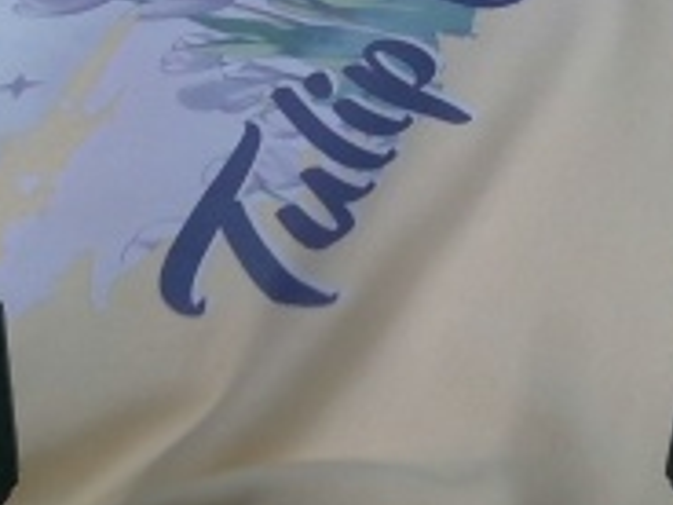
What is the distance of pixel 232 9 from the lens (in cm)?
18.4

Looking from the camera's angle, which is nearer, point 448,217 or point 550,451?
point 550,451

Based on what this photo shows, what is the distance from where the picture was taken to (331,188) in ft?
0.521

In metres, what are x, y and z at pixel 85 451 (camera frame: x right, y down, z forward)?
(-0.041, 0.033, 0.126)

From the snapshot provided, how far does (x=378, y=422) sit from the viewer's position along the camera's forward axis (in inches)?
5.32

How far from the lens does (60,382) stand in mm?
133

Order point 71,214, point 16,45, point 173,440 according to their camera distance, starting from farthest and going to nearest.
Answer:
point 16,45 → point 71,214 → point 173,440

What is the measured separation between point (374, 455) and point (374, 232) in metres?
0.044

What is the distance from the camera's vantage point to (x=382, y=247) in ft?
0.503

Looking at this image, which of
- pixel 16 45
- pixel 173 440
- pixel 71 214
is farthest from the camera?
pixel 16 45

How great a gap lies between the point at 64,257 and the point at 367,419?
0.208 feet

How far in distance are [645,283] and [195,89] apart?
0.098 meters

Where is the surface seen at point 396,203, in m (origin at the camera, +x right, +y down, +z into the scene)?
(0.012, -0.010, 0.159)

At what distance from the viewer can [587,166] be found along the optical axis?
0.553ft

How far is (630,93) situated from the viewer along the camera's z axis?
0.593ft

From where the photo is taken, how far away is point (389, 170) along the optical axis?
16.3cm

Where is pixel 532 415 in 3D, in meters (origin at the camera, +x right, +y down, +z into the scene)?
(0.033, 0.028, 0.138)

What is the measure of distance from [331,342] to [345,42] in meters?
0.075

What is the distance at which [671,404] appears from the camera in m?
0.142

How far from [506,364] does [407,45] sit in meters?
0.078

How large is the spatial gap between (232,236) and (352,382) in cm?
3.7

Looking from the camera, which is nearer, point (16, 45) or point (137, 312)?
point (137, 312)
